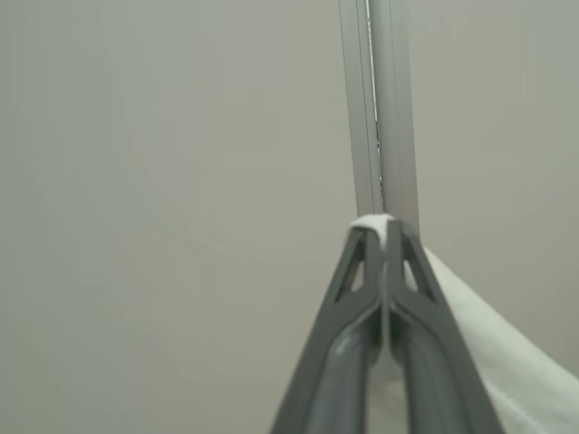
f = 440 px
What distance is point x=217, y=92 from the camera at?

The camera is 16.6 in from point x=217, y=92.

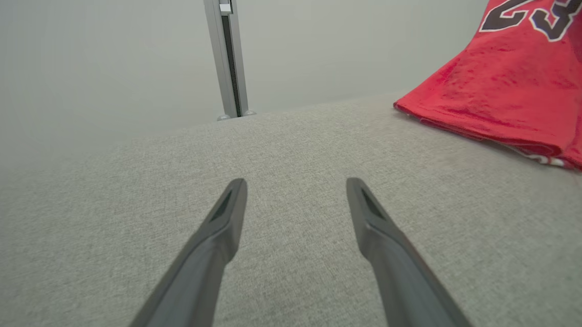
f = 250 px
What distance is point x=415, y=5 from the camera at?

The camera is 26.6 in from point x=415, y=5.

